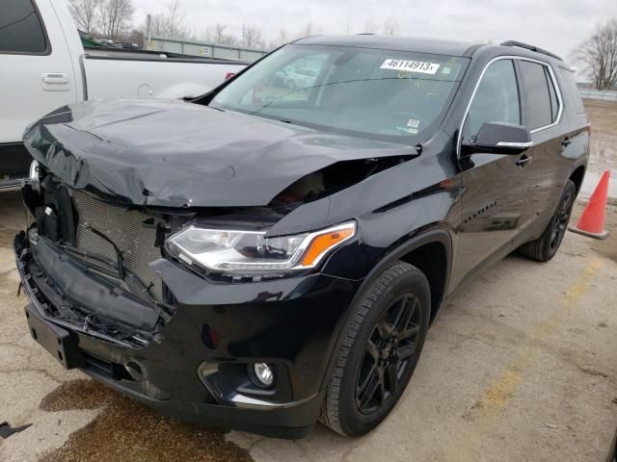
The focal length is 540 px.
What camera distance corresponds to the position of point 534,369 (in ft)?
10.8

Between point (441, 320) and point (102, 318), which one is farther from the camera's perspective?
point (441, 320)

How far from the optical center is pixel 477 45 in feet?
10.7

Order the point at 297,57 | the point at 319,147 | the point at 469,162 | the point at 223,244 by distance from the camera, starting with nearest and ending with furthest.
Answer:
the point at 223,244, the point at 319,147, the point at 469,162, the point at 297,57

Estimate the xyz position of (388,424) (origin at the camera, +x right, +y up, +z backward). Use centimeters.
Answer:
(39, -95, -264)

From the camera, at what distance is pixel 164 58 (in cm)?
573

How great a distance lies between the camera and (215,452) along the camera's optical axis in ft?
7.71

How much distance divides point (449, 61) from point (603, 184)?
3958 millimetres

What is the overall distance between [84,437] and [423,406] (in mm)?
1640

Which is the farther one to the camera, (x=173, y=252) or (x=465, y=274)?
(x=465, y=274)

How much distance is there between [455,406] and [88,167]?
2.14 metres

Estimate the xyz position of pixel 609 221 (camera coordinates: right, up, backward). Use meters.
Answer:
(3.86, 0.12, -6.93)

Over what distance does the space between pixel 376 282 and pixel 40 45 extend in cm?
387

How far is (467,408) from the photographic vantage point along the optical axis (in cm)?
285

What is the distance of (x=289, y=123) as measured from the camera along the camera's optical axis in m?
2.94

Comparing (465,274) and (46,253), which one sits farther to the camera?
(465,274)

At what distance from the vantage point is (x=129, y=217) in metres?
2.12

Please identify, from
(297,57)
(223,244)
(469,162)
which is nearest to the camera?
(223,244)

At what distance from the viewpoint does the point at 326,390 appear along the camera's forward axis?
6.93 feet

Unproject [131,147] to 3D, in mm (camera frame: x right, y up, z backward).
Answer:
(-684, 322, -2092)

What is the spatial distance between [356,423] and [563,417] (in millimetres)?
1255

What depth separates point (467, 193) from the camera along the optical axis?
2.77 meters

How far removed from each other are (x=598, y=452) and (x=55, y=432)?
8.35ft
